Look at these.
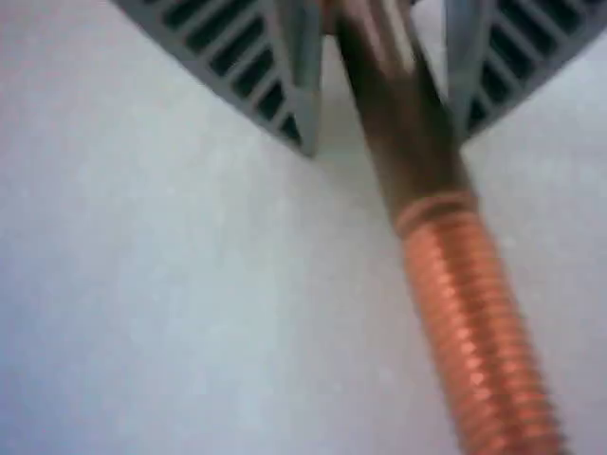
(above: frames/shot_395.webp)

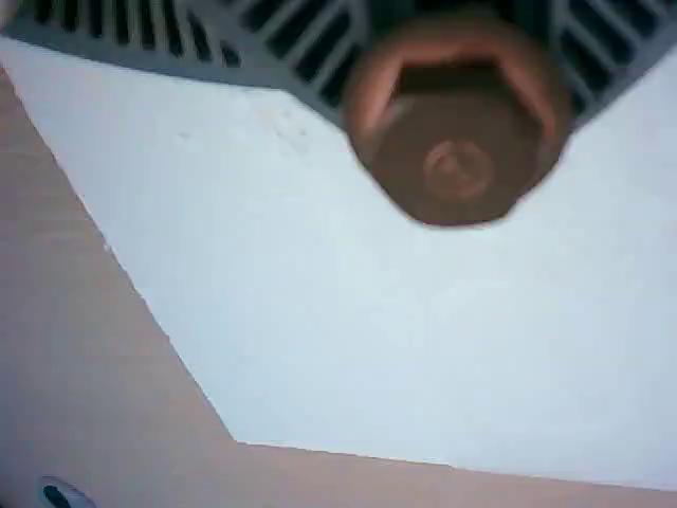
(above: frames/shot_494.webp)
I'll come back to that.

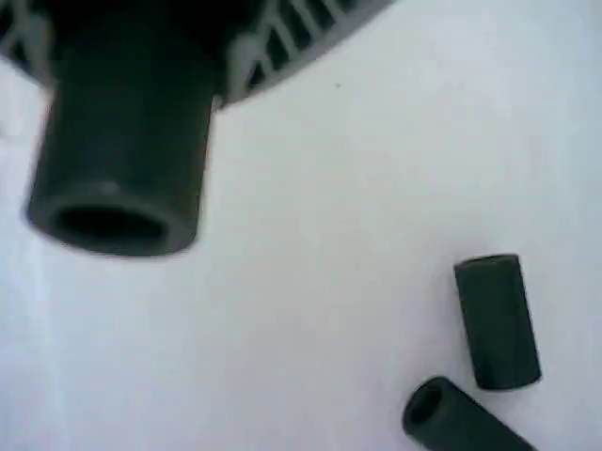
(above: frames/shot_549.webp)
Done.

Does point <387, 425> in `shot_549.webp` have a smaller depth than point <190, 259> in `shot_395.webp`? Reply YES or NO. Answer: NO
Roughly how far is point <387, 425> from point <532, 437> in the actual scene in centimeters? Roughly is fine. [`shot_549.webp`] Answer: 7 cm
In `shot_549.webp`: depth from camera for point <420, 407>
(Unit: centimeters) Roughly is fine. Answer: 22 cm
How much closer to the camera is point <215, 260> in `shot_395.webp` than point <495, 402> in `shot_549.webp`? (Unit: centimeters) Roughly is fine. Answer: 8 cm
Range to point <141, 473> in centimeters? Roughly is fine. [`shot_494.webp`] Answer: 16 cm
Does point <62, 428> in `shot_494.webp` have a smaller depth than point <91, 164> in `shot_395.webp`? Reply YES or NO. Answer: NO
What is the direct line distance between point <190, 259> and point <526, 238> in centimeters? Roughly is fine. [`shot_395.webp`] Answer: 11 cm
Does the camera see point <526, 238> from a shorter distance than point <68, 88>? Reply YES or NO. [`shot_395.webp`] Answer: NO
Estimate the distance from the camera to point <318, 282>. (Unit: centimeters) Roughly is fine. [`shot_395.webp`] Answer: 15 cm
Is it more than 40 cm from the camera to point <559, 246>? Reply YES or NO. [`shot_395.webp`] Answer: NO
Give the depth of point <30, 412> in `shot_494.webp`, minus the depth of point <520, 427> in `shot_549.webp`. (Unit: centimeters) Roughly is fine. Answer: -6 cm
